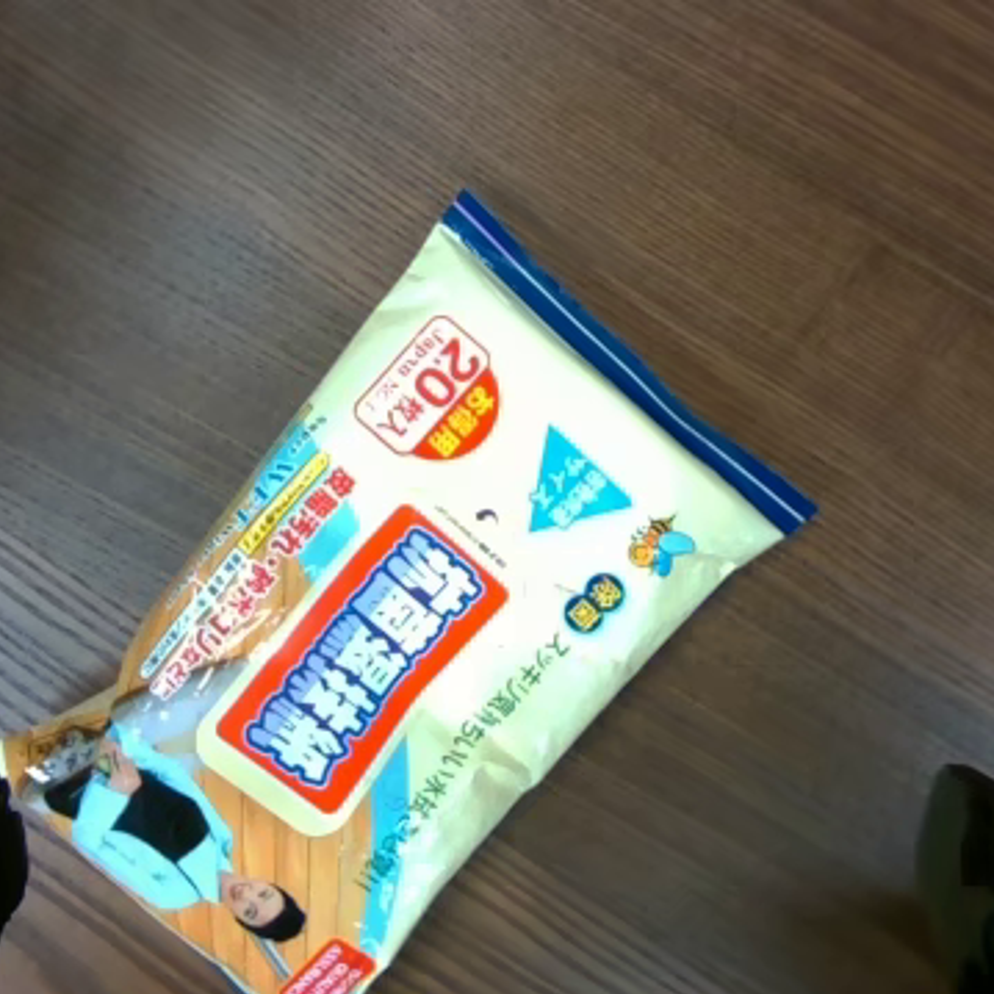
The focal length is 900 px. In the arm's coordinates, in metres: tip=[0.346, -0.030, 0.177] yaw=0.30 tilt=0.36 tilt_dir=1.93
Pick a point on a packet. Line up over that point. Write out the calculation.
Packet: at (444, 596)
Spot straight below the gripper: (475, 565)
Gap right in the picture ≈ -0.008 m
Gap up in the picture ≈ -0.009 m
Picture right, in the arm's axes = (cos(yaw), sin(yaw)) = (cos(0.30), sin(0.30)) = (0.955, 0.296)
Picture up, in the arm's axes = (-sin(yaw), cos(yaw)) = (-0.296, 0.955)
Move = gap right × picture right + gap up × picture up = -0.008 × (0.955, 0.296) + (-0.009) × (-0.296, 0.955) = (-0.005, -0.011) m
New position = tip + move = (0.346, -0.030) + (-0.005, -0.011) = (0.341, -0.041) m
Distance to move = √((-0.005)² + (-0.011)²) = 0.012 m
Lined up already (within 0.02 m)? 0.012 < 0.02, so yes
